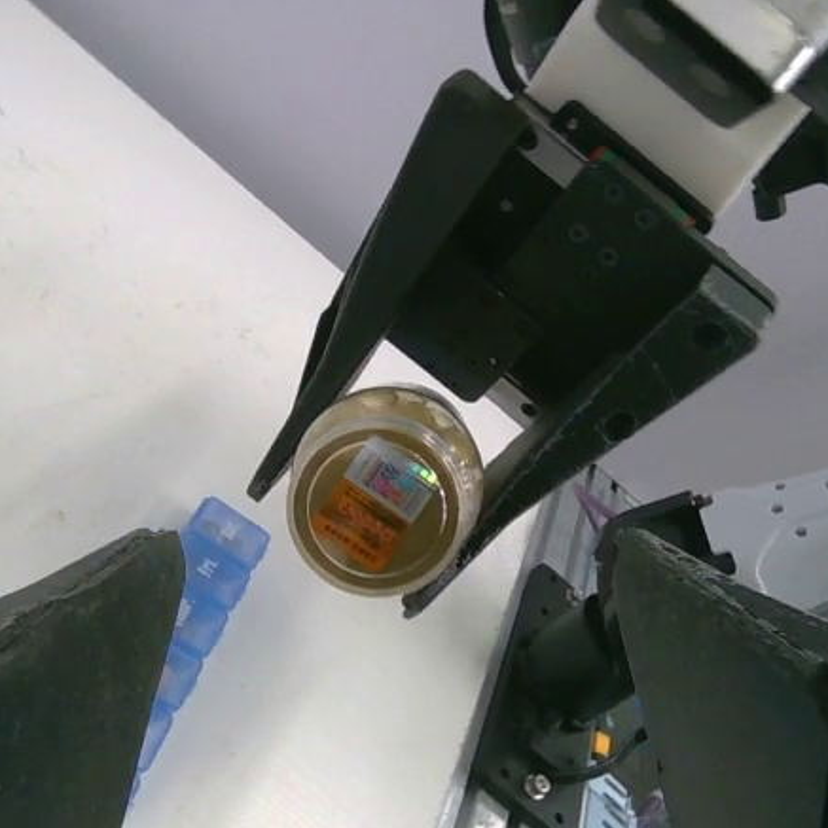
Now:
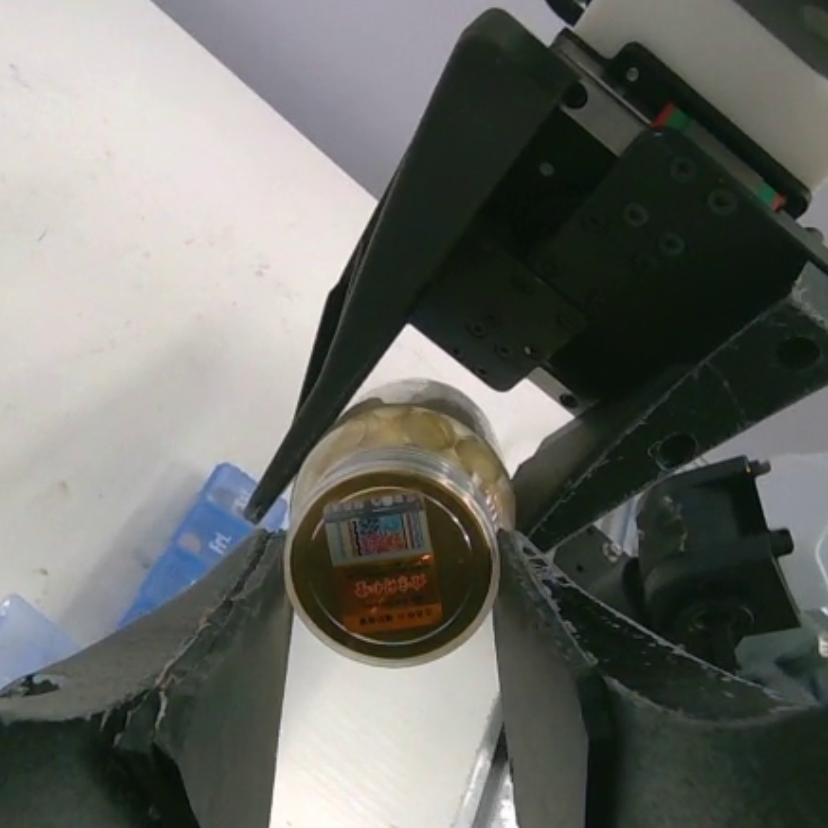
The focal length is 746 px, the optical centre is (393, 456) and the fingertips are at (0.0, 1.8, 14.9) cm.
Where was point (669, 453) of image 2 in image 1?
[613, 429]
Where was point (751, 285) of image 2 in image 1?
[670, 285]
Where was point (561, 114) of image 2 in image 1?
[518, 154]
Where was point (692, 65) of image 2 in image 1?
[616, 116]
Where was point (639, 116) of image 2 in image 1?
[579, 155]
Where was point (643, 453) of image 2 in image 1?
[591, 429]
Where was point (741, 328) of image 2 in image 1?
[665, 317]
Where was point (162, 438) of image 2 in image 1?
[152, 475]
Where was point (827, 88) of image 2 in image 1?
[716, 131]
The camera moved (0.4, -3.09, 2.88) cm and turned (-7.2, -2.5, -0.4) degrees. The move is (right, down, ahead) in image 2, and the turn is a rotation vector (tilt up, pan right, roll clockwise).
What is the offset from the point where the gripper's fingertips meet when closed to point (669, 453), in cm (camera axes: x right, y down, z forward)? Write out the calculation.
Match in image 1: (613, 429)
Lens distortion: small
With the camera's turn undone = (613, 429) rotated by (7.2, 2.5, 0.4) degrees = (652, 335)
Parallax in y = 335 − 453 = -118 px
Pixels from centre = 335 − 456 = -121 px
Depth = (focal length × move down − pixels from centre × move ahead) / parallax = (746 × (-3.09) − (-121) × 2.88) / (-118) = (-2305.14 − (-348.48)) / (-118) = -1956.66 / (-118) = 16.6 cm
Right of the camera = (x − centre x) × depth / focal length = (669 − 393) × 16.6 / 746 = 6.1 cm
Down from the camera = (y − centre y) × depth / focal length = (453 − 456) × 16.6 / 746 = -0.1 cm
From the fingertips = (right, down, depth) − fingertips = (6.1, -0.1, 16.6) − (0.0, 1.8, 14.9) = (6.1, -1.9, 1.7) cm
Is that point where the fingertips would close? no
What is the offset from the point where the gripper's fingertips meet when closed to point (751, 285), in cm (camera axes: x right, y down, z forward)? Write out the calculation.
Match in image 1: (670, 285)
Lens distortion: small
With the camera's turn undone = (670, 285) rotated by (7.2, 2.5, 0.4) degrees = (721, 181)
Parallax in y = 181 − 285 = -104 px
Pixels from centre = 181 − 456 = -275 px
Depth = (focal length × move down − pixels from centre × move ahead) / parallax = (746 × (-3.09) − (-275) × 2.88) / (-104) = (-2305.14 − (-792)) / (-104) = -1513.14 / (-104) = 14.5 cm
Right of the camera = (x − centre x) × depth / focal length = (751 − 393) × 14.5 / 746 = 7.0 cm
Down from the camera = (y − centre y) × depth / focal length = (285 − 456) × 14.5 / 746 = -3.3 cm
From the fingertips = (right, down, depth) − fingertips = (7.0, -3.3, 14.5) − (0.0, 1.8, 14.9) = (7.0, -5.1, -0.4) cm
Is that point where the fingertips would close? no
